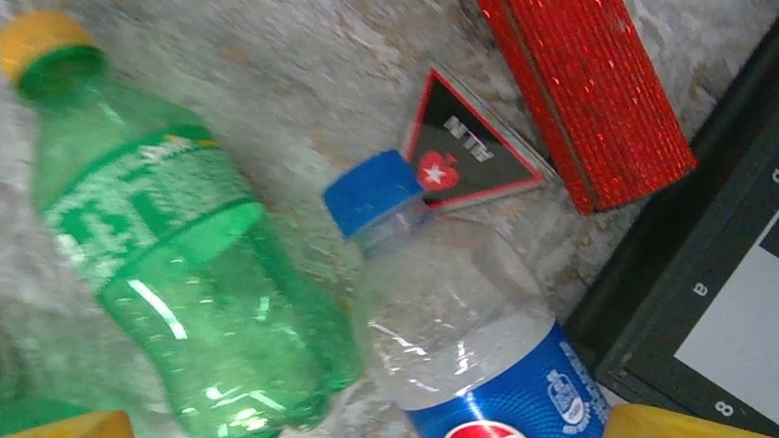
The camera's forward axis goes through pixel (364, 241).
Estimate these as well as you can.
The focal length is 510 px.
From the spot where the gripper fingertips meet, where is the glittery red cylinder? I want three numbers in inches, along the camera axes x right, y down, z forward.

[2.2, -4.2, 2.4]

